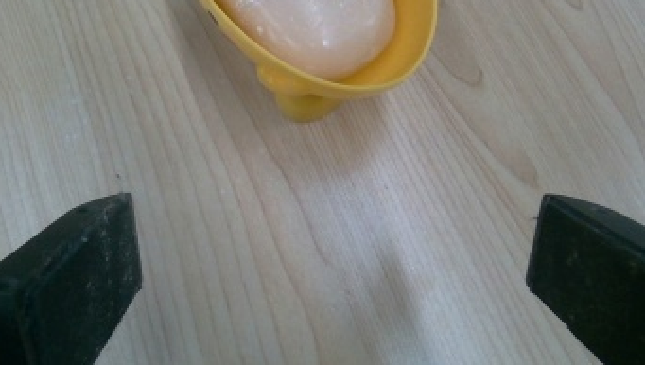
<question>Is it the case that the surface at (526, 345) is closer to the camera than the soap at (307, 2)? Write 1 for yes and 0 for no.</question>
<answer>0</answer>
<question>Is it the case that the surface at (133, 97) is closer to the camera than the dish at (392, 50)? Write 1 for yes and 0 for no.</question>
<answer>0</answer>
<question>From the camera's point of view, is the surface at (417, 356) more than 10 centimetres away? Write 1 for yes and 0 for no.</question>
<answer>1</answer>
